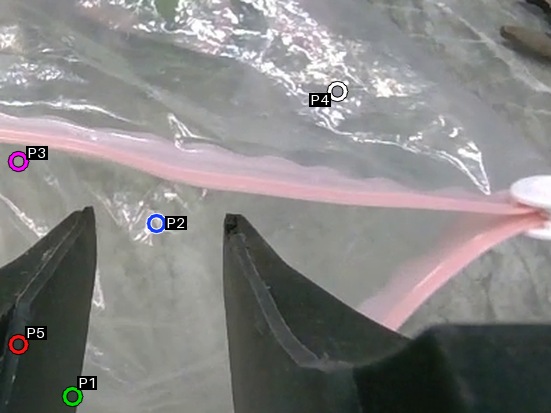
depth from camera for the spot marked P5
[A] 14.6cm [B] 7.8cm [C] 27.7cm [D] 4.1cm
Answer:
[B] 7.8cm
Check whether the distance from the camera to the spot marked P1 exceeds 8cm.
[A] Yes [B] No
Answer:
[A] Yes
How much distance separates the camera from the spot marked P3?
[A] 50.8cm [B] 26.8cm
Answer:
[B] 26.8cm
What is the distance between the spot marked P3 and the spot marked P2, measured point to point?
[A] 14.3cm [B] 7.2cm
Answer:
[B] 7.2cm
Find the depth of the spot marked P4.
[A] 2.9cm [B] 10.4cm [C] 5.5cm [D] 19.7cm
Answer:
[D] 19.7cm
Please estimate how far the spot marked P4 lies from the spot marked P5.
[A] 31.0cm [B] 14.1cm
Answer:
[B] 14.1cm
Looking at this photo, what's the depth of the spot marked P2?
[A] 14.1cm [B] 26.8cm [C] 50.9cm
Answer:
[B] 26.8cm
